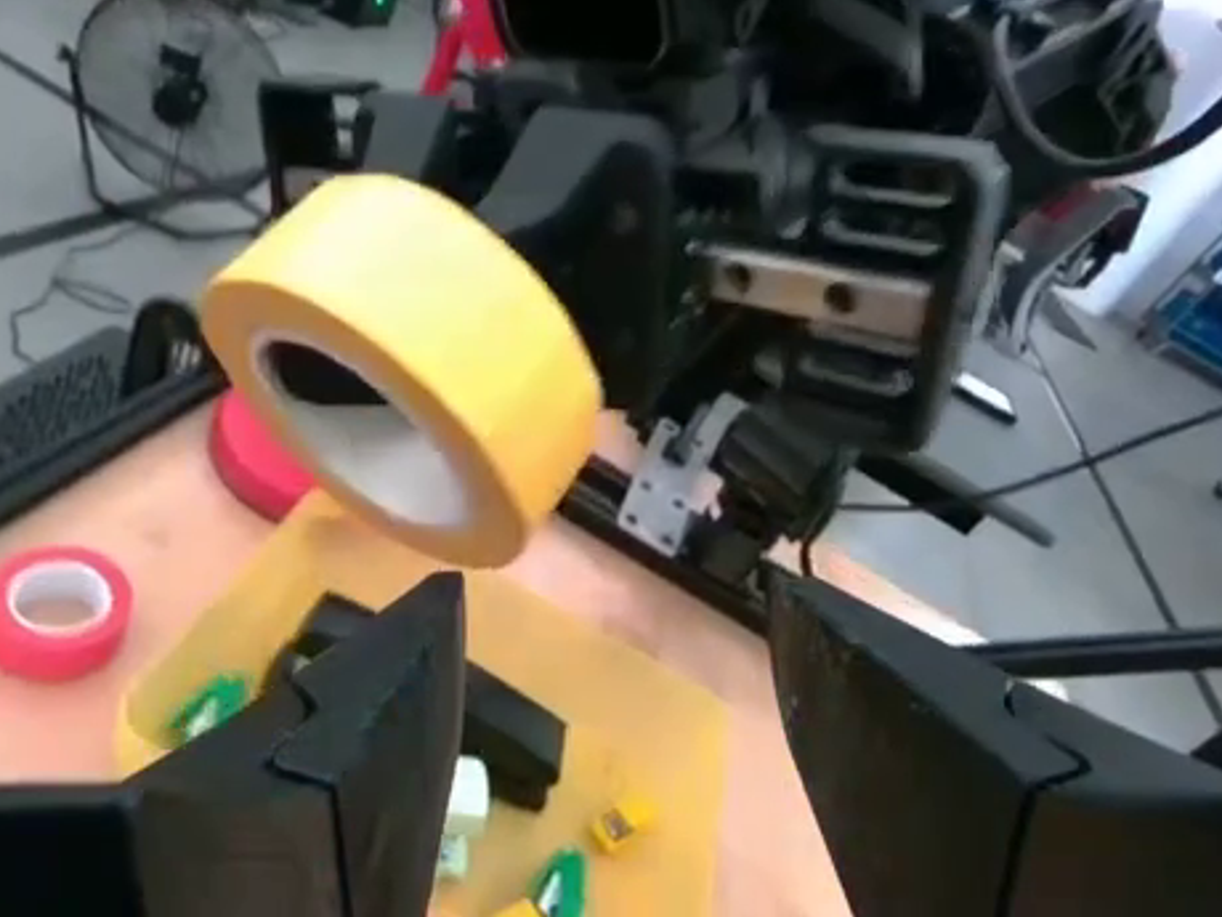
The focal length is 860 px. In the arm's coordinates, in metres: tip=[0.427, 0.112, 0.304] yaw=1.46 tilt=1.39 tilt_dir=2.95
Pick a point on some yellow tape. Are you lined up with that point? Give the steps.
Yellow tape: pixel (407, 362)
Spot straight below the gripper: below the picture
Error right in the picture ≈ -0.034 m
Error up in the picture ≈ 0.017 m
Picture right, in the arm's axes = (cos(yaw), sin(yaw)) = (cos(1.46), sin(1.46)) = (0.111, 0.994)
Picture up, in the arm's axes = (-sin(yaw), cos(yaw)) = (-0.994, 0.111)
Move = error right · picture right + error up · picture up = -0.034 · (0.111, 0.994) + 0.017 · (-0.994, 0.111) = (-0.021, -0.032) m
Goal = tip + move = (0.427, 0.112) + (-0.021, -0.032) = (0.406, 0.080) m
Length of the move = √((-0.021)² + (-0.032)²) = 0.038 m
Lined up (within 0.02 m)? 0.038 ≥ 0.02, so no
